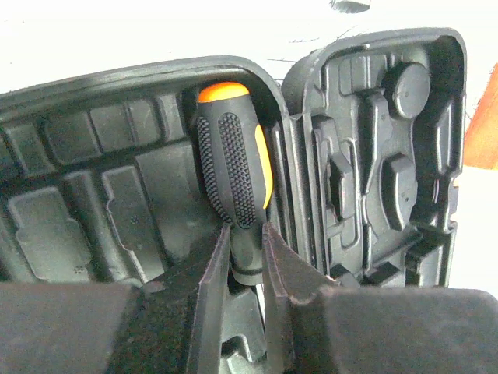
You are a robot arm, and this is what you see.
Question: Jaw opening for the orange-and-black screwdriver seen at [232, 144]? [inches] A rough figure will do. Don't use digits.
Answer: one inch

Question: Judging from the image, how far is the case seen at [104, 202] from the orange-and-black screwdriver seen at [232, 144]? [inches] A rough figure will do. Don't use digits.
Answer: two inches

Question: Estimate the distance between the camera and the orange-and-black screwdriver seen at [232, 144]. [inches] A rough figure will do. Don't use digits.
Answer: five inches

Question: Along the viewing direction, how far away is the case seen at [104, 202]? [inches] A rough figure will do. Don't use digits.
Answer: five inches

